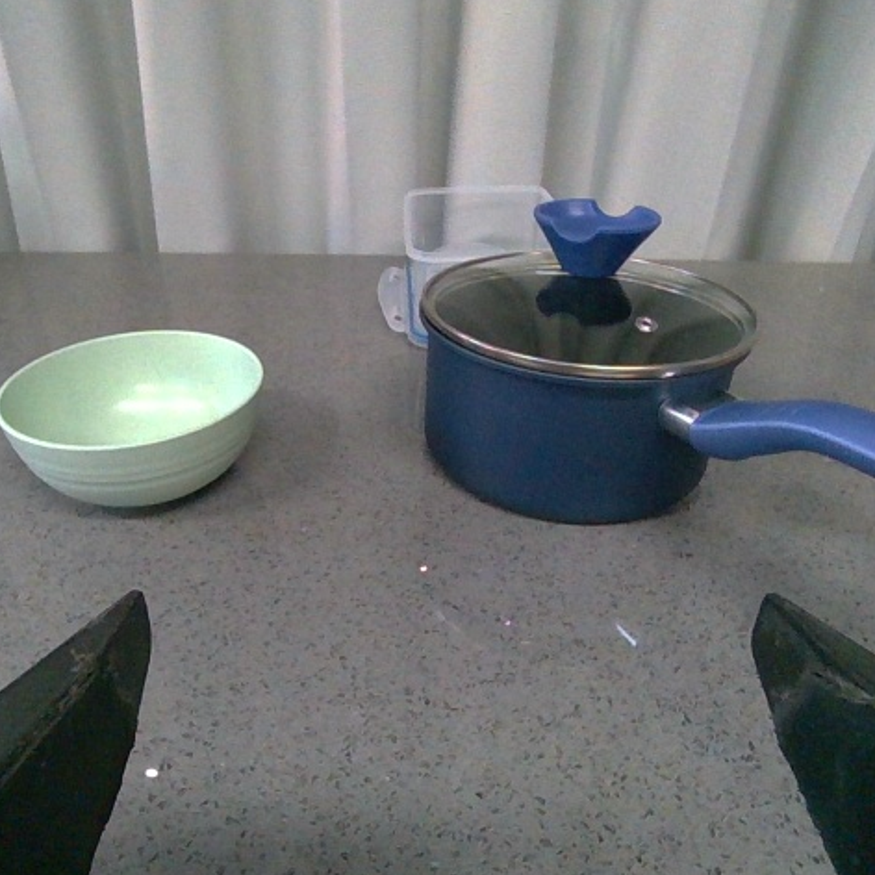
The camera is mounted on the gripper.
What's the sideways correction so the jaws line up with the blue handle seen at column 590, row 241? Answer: right by 9.2 centimetres
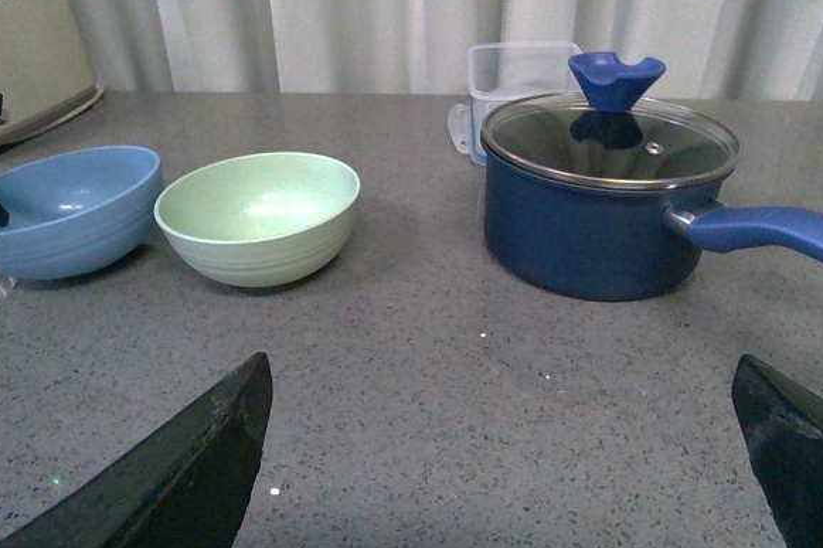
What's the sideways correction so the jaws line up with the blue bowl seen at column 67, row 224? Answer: left by 23.1 centimetres
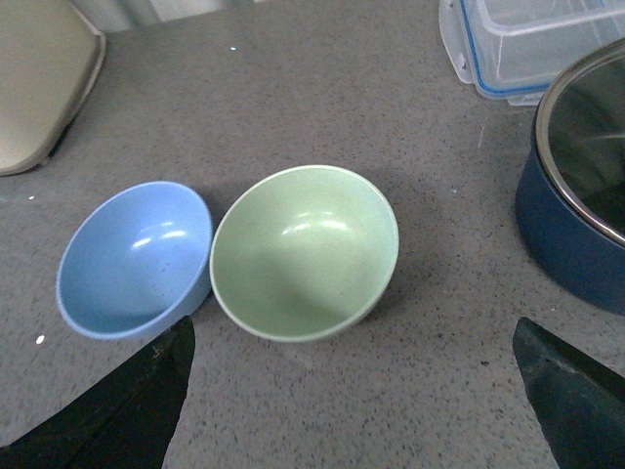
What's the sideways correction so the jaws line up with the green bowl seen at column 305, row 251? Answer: left by 1.5 centimetres
